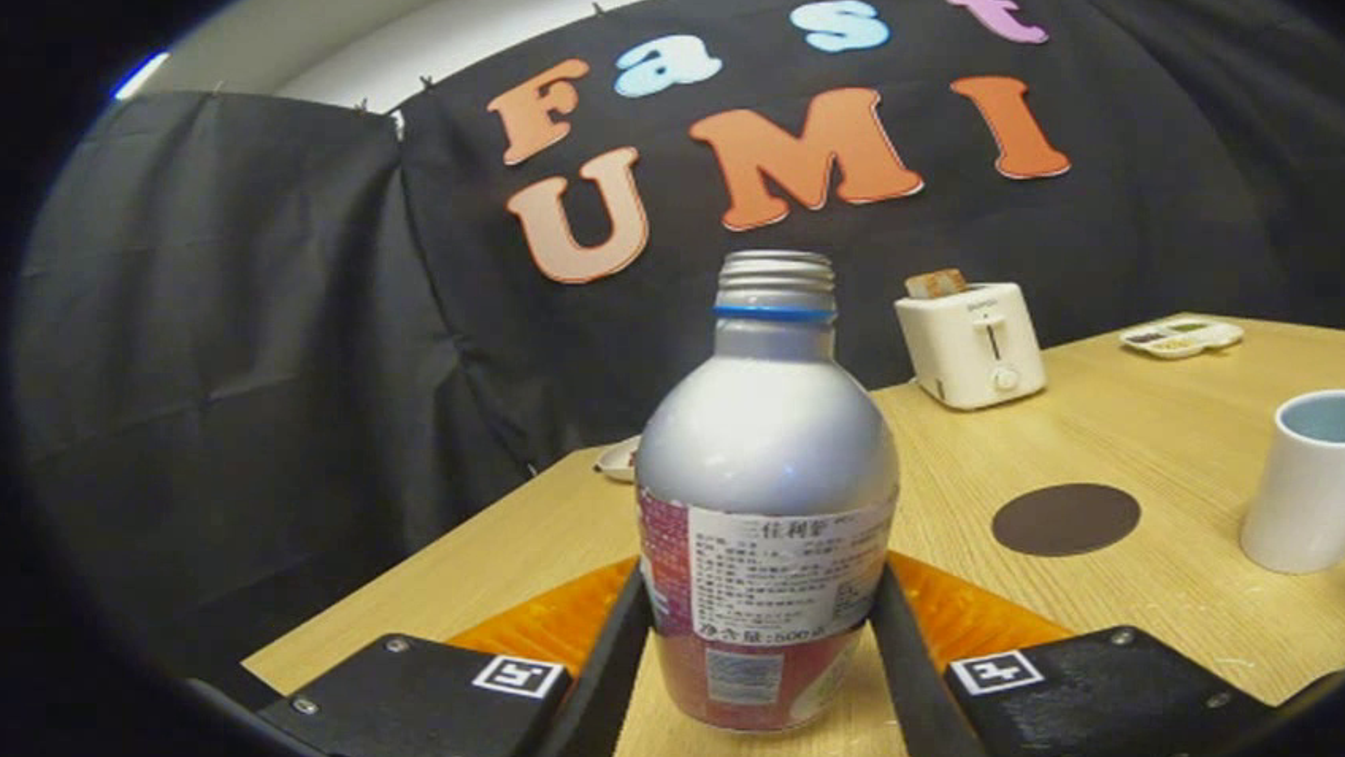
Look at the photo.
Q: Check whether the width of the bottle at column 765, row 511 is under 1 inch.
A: no
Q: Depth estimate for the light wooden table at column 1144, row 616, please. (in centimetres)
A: 16.3 centimetres
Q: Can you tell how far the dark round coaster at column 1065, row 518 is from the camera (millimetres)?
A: 289 millimetres
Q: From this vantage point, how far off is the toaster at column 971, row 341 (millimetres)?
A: 590 millimetres
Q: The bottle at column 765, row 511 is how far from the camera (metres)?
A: 0.103 metres
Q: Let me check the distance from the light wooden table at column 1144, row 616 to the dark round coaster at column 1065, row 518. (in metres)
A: 0.131 metres
